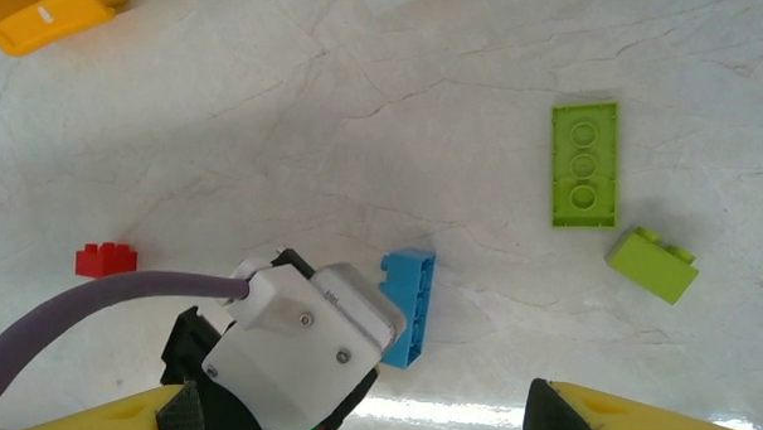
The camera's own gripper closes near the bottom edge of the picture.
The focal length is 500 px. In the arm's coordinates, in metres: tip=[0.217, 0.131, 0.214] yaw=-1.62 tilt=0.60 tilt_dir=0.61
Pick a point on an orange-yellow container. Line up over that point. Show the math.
Orange-yellow container: at (25, 22)
Where the gripper would land: (499, 283)
Error right in the image ≈ -0.342 m
Error up in the image ≈ 0.191 m
Image right, in the arm's axes = (cos(yaw), sin(yaw)) = (cos(-1.62), sin(-1.62)) = (-0.049, -0.999)
Image up, in the arm's axes = (-sin(yaw), cos(yaw)) = (0.999, -0.049)
Move = error right · image right + error up · image up = -0.342 · (-0.049, -0.999) + 0.191 · (0.999, -0.049) = (0.208, 0.332) m
New position = tip + move = (0.217, 0.131) + (0.208, 0.332) = (0.425, 0.463) m
Distance to move = √(0.208² + 0.332²) = 0.392 m
Lined up before the move (within 0.02 m)? 0.392 ≥ 0.02, so no
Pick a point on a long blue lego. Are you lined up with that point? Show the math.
Long blue lego: at (408, 267)
Where the gripper would land: (499, 283)
Error right in the image ≈ -0.045 m
Error up in the image ≈ 0.010 m
Image right, in the arm's axes = (cos(yaw), sin(yaw)) = (cos(-1.62), sin(-1.62)) = (-0.049, -0.999)
Image up, in the arm's axes = (-sin(yaw), cos(yaw)) = (0.999, -0.049)
Move = error right · image right + error up · image up = -0.045 · (-0.049, -0.999) + 0.010 · (0.999, -0.049) = (0.012, 0.044) m
New position = tip + move = (0.217, 0.131) + (0.012, 0.044) = (0.229, 0.175) m
Distance to move = √(0.012² + 0.044²) = 0.046 m
Lined up (within 0.02 m)? 0.046 ≥ 0.02, so no
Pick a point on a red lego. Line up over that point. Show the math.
Red lego: at (110, 259)
Where the gripper would land: (499, 283)
Error right in the image ≈ -0.287 m
Error up in the image ≈ 0.009 m
Image right, in the arm's axes = (cos(yaw), sin(yaw)) = (cos(-1.62), sin(-1.62)) = (-0.049, -0.999)
Image up, in the arm's axes = (-sin(yaw), cos(yaw)) = (0.999, -0.049)
Move = error right · image right + error up · image up = -0.287 · (-0.049, -0.999) + 0.009 · (0.999, -0.049) = (0.023, 0.286) m
New position = tip + move = (0.217, 0.131) + (0.023, 0.286) = (0.240, 0.417) m
Distance to move = √(0.023² + 0.286²) = 0.287 m
Lined up before the move (within 0.02 m)? 0.287 ≥ 0.02, so no
